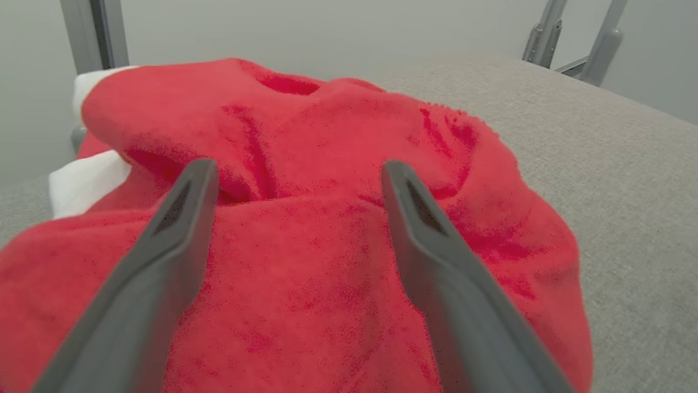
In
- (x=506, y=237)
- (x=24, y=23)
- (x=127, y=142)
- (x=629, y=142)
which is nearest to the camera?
(x=127, y=142)

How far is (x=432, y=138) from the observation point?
0.533 ft

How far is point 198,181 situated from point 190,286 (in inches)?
0.86

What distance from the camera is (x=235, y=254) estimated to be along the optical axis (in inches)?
3.97

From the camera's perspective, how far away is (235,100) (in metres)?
0.14

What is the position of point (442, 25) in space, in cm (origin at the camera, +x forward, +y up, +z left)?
(87.3, 33.8, -18.5)

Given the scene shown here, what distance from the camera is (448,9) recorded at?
33.62 inches

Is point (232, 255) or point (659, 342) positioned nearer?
point (232, 255)

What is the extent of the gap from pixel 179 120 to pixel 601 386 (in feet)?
0.67

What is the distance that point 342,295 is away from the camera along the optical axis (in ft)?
0.35

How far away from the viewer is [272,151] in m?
0.12

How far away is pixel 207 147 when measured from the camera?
120 mm

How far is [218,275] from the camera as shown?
0.10 metres

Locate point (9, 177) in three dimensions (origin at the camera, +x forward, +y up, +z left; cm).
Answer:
(50.7, 2.0, 40.9)

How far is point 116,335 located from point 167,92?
0.10 meters

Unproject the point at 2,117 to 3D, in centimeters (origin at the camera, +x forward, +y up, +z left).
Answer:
(46.8, 8.7, 39.2)

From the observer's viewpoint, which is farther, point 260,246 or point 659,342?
point 659,342

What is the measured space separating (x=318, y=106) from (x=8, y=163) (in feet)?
1.76

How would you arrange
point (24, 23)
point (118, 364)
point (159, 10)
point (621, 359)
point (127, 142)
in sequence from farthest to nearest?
point (159, 10) → point (24, 23) → point (621, 359) → point (127, 142) → point (118, 364)

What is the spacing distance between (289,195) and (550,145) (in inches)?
11.83

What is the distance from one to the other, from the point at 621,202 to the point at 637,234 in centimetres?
3.1

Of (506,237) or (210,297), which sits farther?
(506,237)

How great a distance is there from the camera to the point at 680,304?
25.3 centimetres
